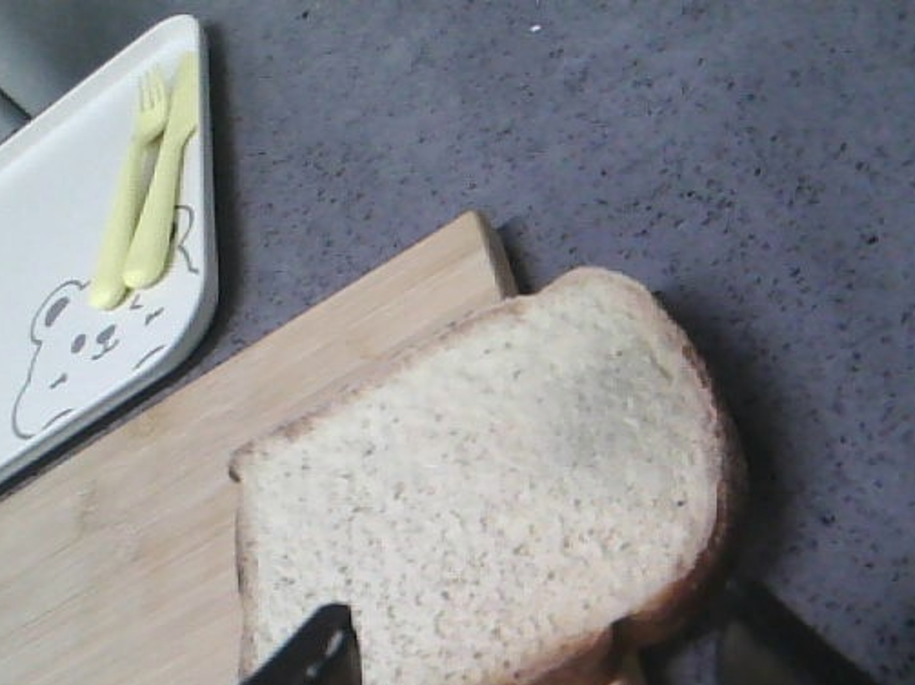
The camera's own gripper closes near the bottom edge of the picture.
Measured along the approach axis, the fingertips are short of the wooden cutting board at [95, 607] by 6.2 inches.
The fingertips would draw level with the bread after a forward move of 3.7 inches.
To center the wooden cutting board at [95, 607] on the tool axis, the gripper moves 5.8 inches to the left and 3.7 inches down.
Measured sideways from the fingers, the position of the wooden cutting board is 5.8 inches to the left.
